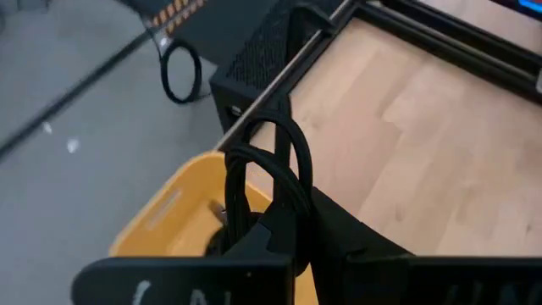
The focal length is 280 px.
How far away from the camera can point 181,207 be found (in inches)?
10.55

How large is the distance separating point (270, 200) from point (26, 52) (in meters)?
1.864

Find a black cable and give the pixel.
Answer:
[270, 183]

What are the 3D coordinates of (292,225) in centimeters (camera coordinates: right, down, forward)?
(0.5, 1.9, 7.3)

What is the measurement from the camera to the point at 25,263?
39.55 inches

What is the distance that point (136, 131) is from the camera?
122.3cm

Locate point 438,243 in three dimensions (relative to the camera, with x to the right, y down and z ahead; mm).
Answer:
(179, 96, 295)

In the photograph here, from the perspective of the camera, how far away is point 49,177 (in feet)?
3.747

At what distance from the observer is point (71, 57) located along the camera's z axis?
1.442 m

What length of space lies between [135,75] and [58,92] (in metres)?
0.396

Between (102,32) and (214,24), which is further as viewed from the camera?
(102,32)

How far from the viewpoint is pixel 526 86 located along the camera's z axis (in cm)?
36.0

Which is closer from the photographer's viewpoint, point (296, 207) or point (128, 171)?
point (296, 207)

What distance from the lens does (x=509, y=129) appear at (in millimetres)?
349

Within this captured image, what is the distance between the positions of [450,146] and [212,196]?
295 mm

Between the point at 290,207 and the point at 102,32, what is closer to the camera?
the point at 290,207

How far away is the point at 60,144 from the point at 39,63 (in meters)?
0.555

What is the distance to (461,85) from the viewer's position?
375mm
